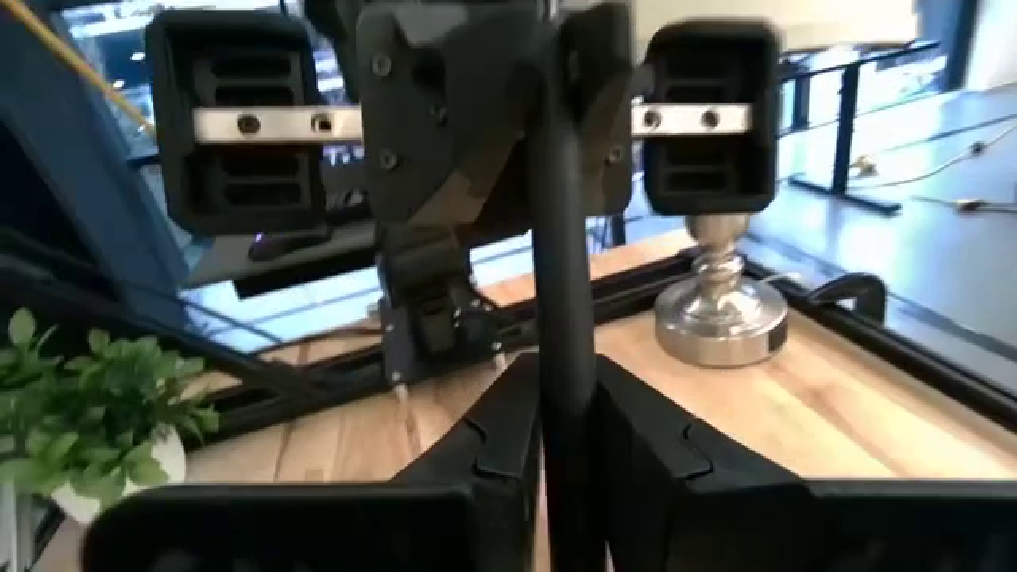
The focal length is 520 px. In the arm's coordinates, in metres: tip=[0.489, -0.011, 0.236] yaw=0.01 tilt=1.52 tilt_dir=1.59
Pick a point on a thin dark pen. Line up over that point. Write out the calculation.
Thin dark pen: at (566, 239)
Going straight down, the gripper lands at: (569, 377)
Gap right in the image ≈ 0.003 m
Gap up in the image ≈ -0.006 m, ignoring height (the point only appears above the landing spot because of the viewpoint)
Image right, in the arm's axes = (cos(yaw), sin(yaw)) = (cos(0.01), sin(0.01)) = (1.000, 0.010)
Image up, in the arm's axes = (-sin(yaw), cos(yaw)) = (-0.010, 1.000)
Move = gap right × image right + gap up × image up = 0.003 × (1.000, 0.010) + (-0.006) × (-0.010, 1.000) = (0.003, -0.006) m
Target = tip + move = (0.489, -0.011) + (0.003, -0.006) = (0.492, -0.017) m
Length of the move = √(0.003² + (-0.006)²) = 0.007 m
Lined up before the move (within 0.02 m)? 0.007 < 0.02, so yes
